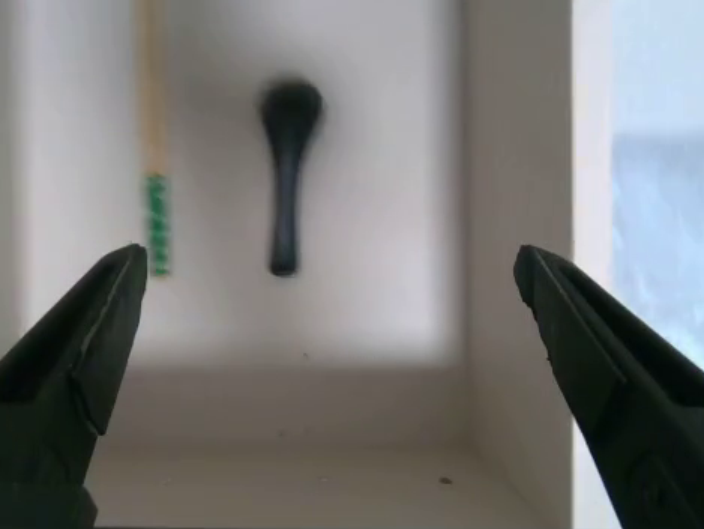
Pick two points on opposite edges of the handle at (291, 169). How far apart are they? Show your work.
Actual span ≈ 14.5 cm
Edge pixels: (291, 80), (291, 274)
Span in pixels = 274 - 80 = 194 px
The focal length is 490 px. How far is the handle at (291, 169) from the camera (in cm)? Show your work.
Distance = focal length × actual span / span in pixels = 490 × 14.5 / 194 = 36.6 cm
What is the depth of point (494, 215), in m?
0.321
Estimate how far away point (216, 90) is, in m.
0.372
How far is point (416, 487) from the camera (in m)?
0.321
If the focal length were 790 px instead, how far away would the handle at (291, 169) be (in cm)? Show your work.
Distance = focal length × actual span / span in pixels = 790 × 14.5 / 194 = 59.0 cm
